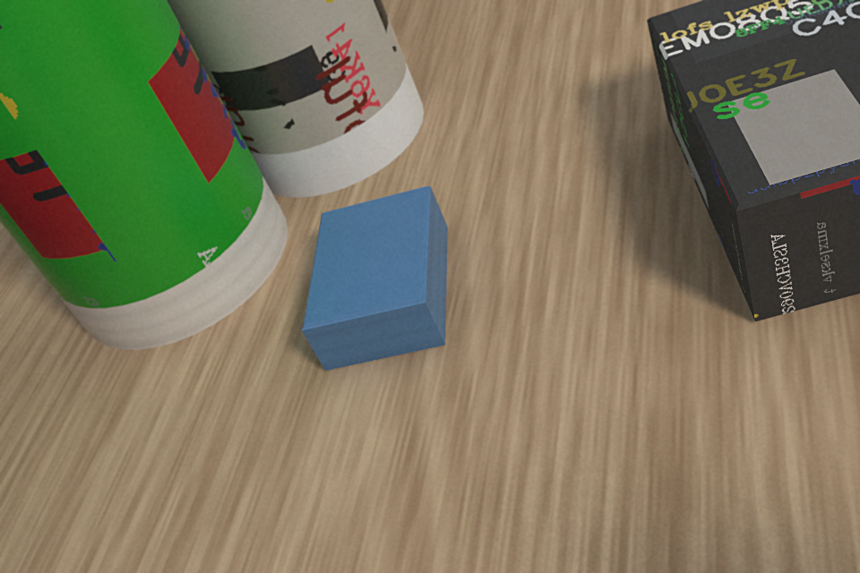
The distance from the camera to the block at (378, 280) is 0.217 m.
Point (847, 315) appears at a camera distance of 0.189 m.
Between point (15, 260) and point (383, 482), the one that comes first in depth is point (383, 482).
Point (255, 448) has a depth from the camera of 0.214 m.
The real-world distance between point (383, 482) and the block at (378, 280) is approximately 0.044 m.
Point (242, 407) is at a depth of 0.224 m.
Point (79, 459) is at a depth of 0.230 m.
Looking through the camera, point (176, 316) is about 0.245 m away.
